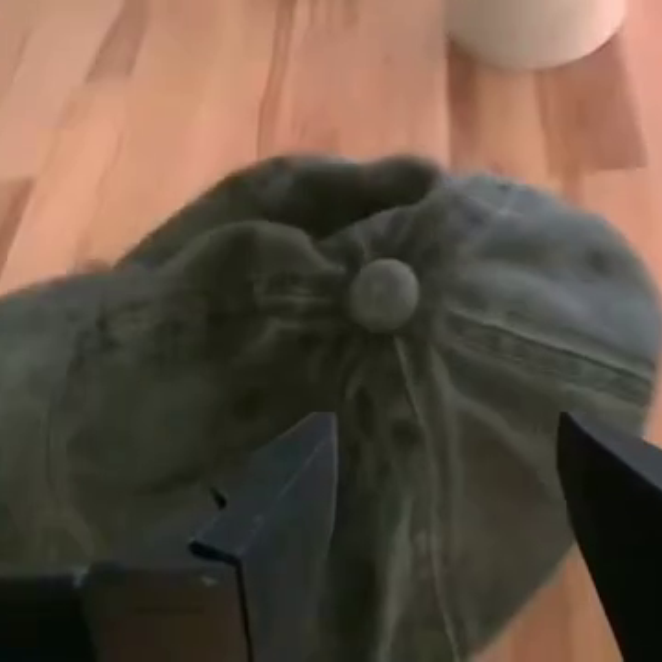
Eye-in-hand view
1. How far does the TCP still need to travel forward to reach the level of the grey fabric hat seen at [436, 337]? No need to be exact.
about 7 centimetres
